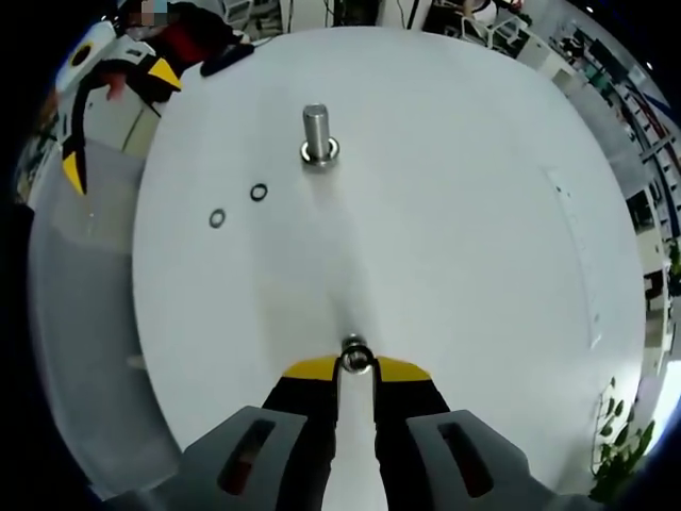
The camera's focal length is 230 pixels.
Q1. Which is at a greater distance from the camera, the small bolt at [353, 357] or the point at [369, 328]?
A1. the point at [369, 328]

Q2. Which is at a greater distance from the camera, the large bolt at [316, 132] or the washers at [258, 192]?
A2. the washers

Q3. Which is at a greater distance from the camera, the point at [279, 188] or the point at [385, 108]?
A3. the point at [385, 108]

